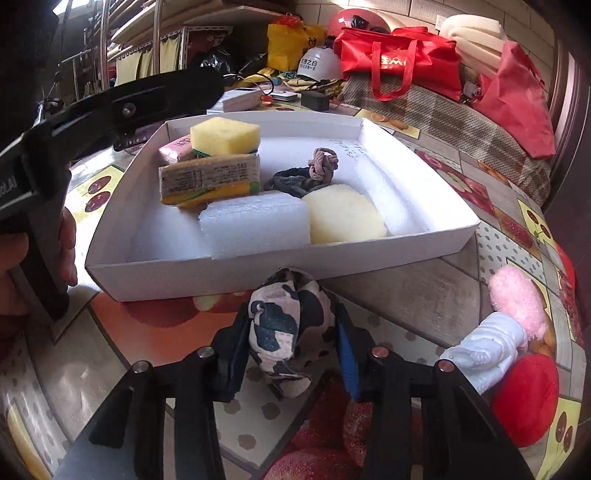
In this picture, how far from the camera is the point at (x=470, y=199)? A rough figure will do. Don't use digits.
Twenty-six centimetres.
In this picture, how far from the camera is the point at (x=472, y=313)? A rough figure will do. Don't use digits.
Fourteen centimetres.
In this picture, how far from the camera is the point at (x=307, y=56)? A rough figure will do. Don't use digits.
Sixty-four centimetres.
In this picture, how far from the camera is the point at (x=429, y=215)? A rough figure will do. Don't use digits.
Twenty centimetres.
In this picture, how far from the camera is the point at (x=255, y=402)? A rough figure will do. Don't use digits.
Ten centimetres.
